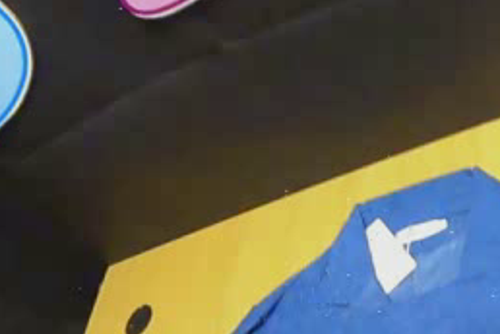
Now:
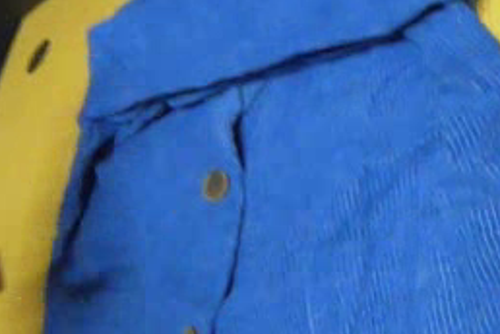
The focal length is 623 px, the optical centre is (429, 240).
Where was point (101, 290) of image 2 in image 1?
out of view
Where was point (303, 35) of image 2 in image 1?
out of view
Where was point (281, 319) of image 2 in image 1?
out of view
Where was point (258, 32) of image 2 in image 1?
out of view
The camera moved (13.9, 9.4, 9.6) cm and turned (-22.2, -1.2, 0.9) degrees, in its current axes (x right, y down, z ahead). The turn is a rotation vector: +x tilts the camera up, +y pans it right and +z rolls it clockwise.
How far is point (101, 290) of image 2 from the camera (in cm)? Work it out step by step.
Match in image 1: out of view, so can't triangulate
Depth: about 42.5 cm
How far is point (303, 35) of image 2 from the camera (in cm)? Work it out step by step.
Match in image 1: out of view, so can't triangulate
Depth: about 38.6 cm
